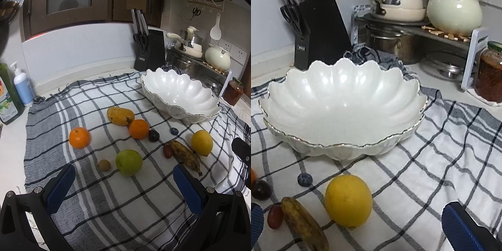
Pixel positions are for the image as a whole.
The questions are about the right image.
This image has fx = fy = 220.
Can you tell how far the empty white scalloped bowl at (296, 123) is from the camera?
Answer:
39 centimeters.
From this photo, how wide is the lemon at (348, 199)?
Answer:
5 centimeters.
